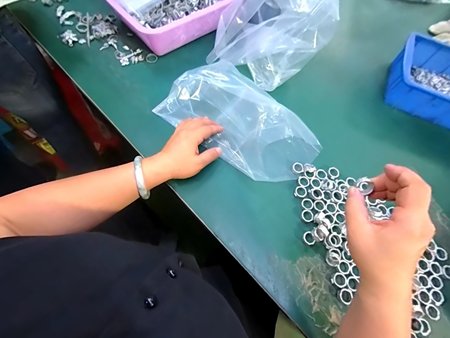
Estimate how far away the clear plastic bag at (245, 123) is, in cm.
42.6
